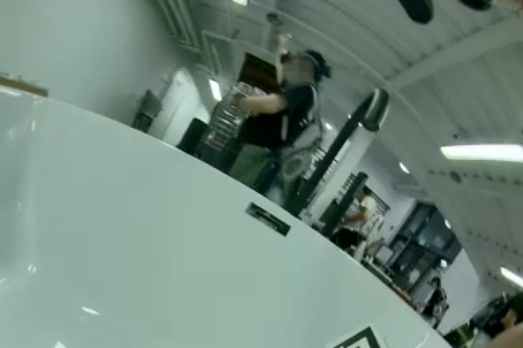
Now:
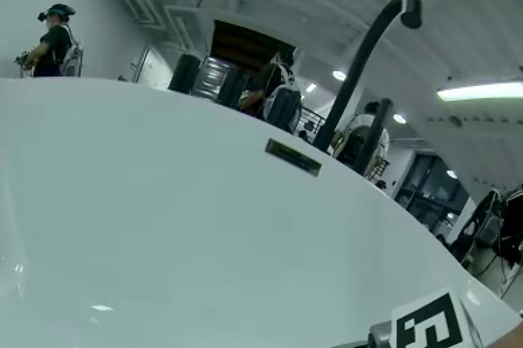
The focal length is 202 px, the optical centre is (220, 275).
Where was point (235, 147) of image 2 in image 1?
[221, 204]
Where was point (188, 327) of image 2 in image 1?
[161, 342]
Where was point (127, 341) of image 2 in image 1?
[108, 345]
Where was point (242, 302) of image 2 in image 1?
[209, 329]
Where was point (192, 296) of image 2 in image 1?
[169, 317]
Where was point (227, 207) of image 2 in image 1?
[207, 252]
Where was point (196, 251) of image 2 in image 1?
[177, 282]
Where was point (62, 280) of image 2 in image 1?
[63, 284]
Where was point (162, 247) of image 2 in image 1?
[150, 274]
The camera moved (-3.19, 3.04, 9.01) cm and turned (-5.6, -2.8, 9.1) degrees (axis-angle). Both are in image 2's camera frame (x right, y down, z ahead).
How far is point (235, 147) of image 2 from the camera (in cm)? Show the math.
Same point in image 1: (221, 204)
Lens distortion: too large to triangulate
Estimated depth ≈ 32.1 cm
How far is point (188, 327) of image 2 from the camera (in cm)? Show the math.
Same point in image 1: (161, 342)
Lens distortion: small
Corrected for the turn = (161, 342) rotated by (5.6, 2.8, -9.1) degrees = (182, 327)
Shift in x = 182 - 188 = -6 px, too small to triangulate
Estimated depth ≈ 42.2 cm
